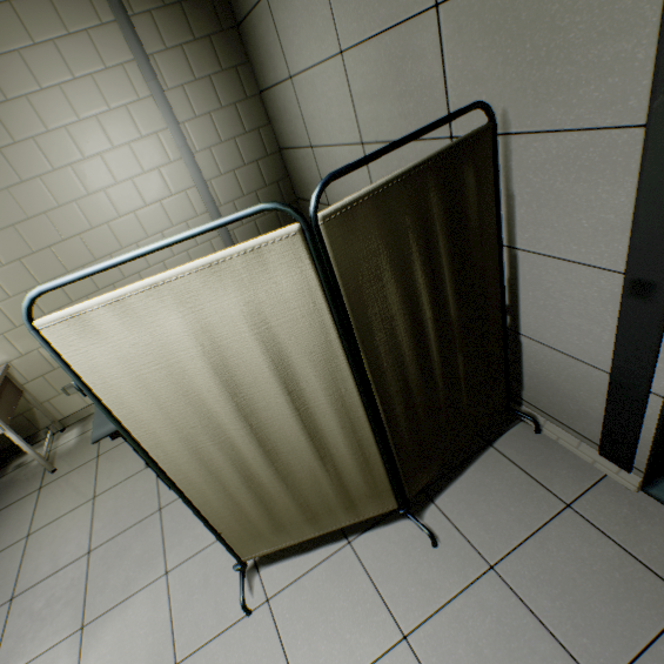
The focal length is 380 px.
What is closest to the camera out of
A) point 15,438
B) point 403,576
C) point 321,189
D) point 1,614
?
point 321,189

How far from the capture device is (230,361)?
1314 millimetres

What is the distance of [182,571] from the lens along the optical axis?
7.04 feet

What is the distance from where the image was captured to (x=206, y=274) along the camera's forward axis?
1.15m

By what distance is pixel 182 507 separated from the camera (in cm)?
253

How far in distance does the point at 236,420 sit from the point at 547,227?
58.0 inches

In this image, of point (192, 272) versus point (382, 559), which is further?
point (382, 559)

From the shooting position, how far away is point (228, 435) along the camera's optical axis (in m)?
1.48

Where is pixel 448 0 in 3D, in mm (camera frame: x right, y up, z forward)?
(444, 1268, 1487)

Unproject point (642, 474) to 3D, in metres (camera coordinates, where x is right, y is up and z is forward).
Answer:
(1.43, -0.66, 1.75)

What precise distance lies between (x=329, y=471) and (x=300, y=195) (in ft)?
9.85

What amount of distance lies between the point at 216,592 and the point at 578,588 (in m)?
1.75

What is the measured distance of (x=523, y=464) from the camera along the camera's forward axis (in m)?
2.09

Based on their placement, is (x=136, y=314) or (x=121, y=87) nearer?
(x=136, y=314)

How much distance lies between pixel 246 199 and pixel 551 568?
3693mm

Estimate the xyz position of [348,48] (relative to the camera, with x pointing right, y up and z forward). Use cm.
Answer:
(9, 157, 213)

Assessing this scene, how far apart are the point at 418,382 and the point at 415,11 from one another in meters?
1.58

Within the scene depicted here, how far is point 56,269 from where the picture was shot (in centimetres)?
330

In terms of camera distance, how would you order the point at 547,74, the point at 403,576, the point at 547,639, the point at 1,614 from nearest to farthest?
1. the point at 547,74
2. the point at 547,639
3. the point at 403,576
4. the point at 1,614

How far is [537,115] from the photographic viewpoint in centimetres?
140

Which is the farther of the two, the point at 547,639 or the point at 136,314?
the point at 547,639

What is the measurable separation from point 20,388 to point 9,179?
1840 mm

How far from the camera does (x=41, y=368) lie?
3525 millimetres
